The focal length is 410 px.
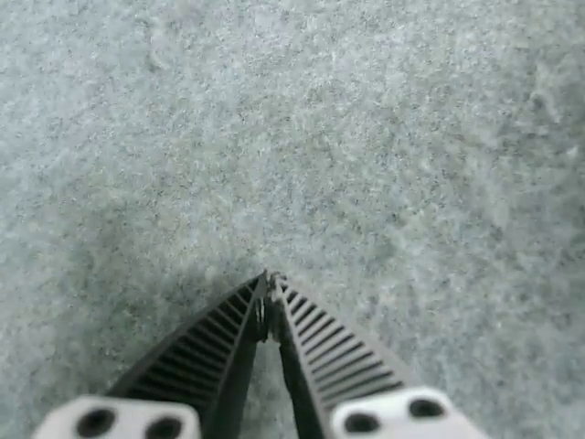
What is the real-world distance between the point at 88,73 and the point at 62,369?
0.513 ft

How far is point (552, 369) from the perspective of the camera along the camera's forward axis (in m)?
0.130

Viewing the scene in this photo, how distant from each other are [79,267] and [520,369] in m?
0.176

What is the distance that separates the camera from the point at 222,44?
0.708 ft

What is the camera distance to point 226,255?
16.9 centimetres

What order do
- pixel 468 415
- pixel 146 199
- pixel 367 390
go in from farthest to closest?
pixel 146 199 → pixel 468 415 → pixel 367 390

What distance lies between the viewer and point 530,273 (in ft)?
0.465

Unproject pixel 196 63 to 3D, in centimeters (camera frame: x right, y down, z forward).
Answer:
(-4.9, -8.1, 21.4)

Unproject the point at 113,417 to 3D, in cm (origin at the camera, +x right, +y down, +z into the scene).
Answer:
(-3.0, 3.3, 7.0)

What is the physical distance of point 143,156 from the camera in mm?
199

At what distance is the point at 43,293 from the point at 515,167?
0.202 metres

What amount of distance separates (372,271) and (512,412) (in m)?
0.061

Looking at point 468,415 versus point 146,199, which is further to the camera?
point 146,199

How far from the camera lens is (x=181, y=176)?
0.189 m

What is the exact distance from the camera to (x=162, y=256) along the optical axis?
0.576 ft

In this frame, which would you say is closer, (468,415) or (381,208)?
(468,415)

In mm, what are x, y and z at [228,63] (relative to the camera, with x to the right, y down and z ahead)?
(-32, -79, 210)

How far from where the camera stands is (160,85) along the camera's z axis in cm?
21.4

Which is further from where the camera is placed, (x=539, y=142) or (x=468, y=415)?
(x=539, y=142)

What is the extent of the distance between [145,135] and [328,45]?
9.9 centimetres

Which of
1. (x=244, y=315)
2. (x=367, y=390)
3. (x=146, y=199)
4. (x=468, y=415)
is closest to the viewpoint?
(x=367, y=390)

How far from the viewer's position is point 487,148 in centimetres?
16.2

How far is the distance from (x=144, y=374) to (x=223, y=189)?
10.7 centimetres
